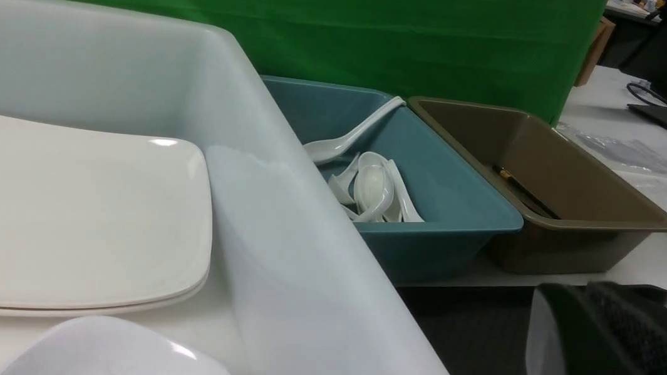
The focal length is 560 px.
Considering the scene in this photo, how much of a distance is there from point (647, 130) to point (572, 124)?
0.254 meters

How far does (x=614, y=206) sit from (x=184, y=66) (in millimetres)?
513

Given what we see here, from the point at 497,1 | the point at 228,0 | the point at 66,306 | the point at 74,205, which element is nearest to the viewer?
the point at 66,306

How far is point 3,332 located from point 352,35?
1.526 ft

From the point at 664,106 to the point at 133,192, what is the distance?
146.2 centimetres

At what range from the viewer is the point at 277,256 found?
1.241ft

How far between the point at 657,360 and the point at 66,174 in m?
0.519

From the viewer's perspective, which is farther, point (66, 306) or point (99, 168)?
point (99, 168)

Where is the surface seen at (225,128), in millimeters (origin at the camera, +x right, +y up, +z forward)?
(-94, 52, 499)

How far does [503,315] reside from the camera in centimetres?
54.5

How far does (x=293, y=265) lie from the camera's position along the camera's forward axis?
35.8 cm

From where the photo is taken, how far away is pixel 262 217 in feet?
1.329

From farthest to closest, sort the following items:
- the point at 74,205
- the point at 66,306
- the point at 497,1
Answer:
the point at 497,1
the point at 74,205
the point at 66,306

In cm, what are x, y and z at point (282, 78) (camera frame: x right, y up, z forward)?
(-5.9, 12.6, 65.7)

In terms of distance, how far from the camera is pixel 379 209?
590 millimetres

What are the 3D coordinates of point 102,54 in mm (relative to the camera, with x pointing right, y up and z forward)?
(-216, 125, 541)

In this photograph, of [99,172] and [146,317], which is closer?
[146,317]

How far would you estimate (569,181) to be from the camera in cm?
72.4

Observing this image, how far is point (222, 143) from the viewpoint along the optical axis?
0.498 metres

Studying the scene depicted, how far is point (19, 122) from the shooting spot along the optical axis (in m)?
0.541

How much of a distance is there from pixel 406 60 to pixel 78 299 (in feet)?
1.569

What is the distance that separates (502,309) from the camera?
55.1 cm

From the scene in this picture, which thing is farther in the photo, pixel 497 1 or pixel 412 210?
pixel 497 1
